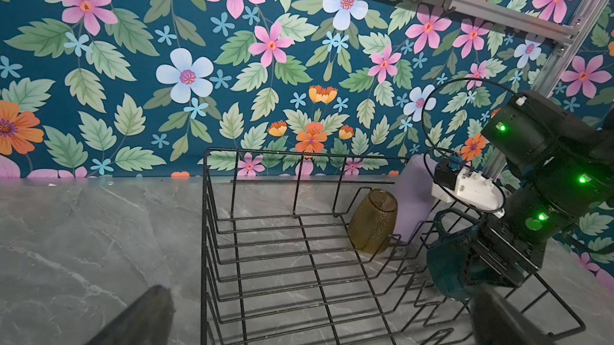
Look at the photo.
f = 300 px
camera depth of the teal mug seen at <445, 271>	43.0 cm
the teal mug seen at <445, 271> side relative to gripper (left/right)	right
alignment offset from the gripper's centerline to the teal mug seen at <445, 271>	right: 17.8 cm, down: 27.4 cm
